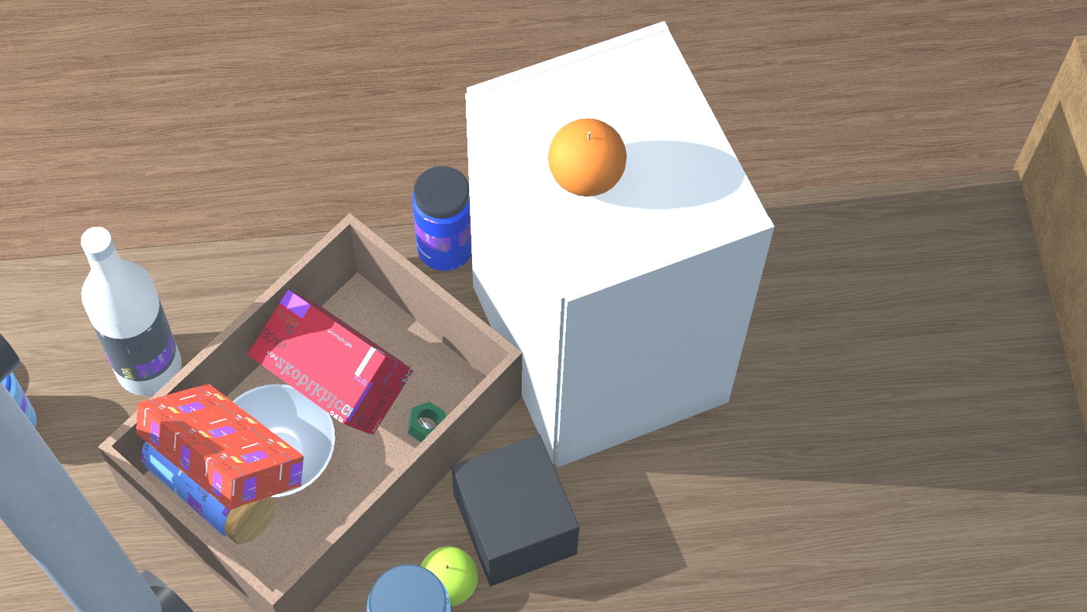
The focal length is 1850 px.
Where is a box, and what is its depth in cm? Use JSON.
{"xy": [515, 509], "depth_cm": 196.2}
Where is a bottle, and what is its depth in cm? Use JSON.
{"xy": [127, 317], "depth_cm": 194.2}
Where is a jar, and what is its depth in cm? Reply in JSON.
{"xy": [442, 218], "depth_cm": 207.5}
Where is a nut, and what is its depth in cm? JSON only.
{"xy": [422, 412], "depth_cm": 207.9}
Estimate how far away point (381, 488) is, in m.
1.937
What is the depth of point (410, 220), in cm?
316.8
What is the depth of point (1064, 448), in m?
2.099
